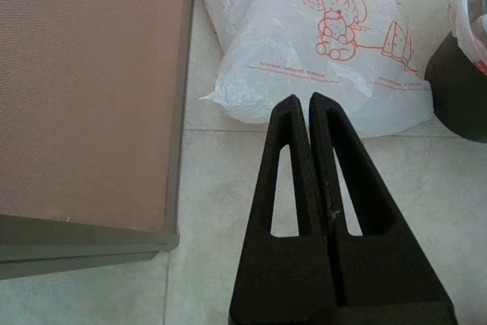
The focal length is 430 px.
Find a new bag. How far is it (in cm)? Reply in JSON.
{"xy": [310, 32], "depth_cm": 61.8}
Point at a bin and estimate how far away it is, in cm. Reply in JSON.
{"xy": [471, 102], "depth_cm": 60.5}
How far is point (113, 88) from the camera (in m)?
0.40
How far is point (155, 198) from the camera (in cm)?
55.2
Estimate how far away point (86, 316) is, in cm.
62.1
